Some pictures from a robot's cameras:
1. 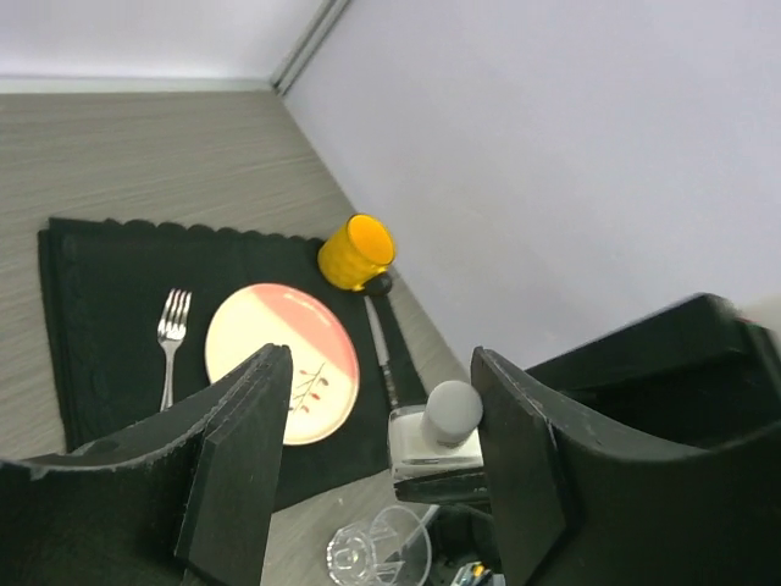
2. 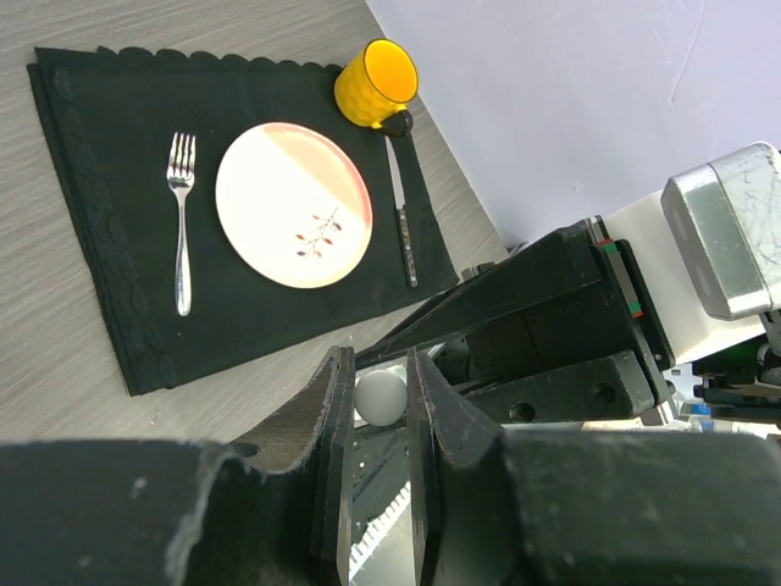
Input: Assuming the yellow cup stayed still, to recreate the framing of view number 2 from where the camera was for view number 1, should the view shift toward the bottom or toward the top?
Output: Toward the bottom.
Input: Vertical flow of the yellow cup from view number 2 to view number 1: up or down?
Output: Down.
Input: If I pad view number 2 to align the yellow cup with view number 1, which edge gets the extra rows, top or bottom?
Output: Top.
